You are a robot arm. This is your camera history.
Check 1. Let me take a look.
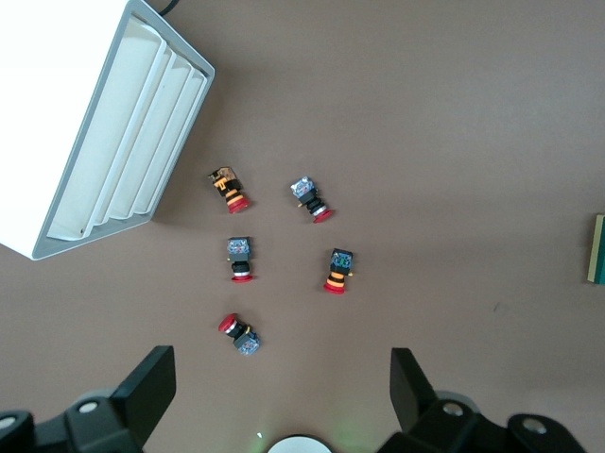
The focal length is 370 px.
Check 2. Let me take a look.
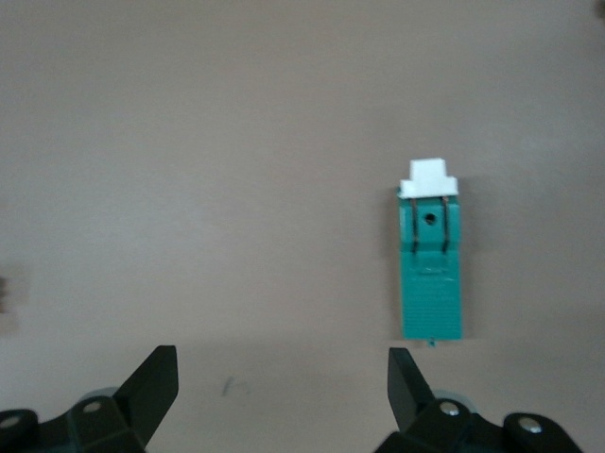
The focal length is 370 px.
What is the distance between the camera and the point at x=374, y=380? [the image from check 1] 70.5 cm.
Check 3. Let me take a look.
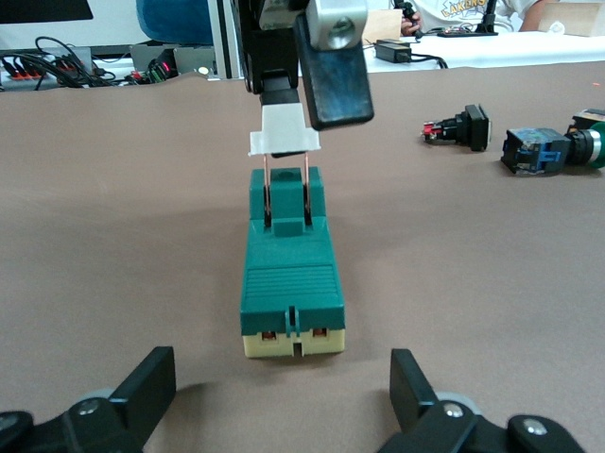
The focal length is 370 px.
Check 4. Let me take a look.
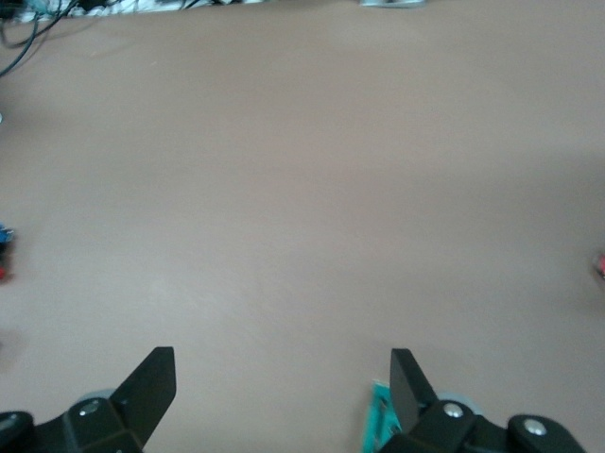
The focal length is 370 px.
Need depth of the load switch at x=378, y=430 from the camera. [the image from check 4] 27.5 cm.
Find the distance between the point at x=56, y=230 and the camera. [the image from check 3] 25.6 cm.
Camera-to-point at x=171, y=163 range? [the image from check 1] 62.2 cm.
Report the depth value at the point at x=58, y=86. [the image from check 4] 60.9 cm.
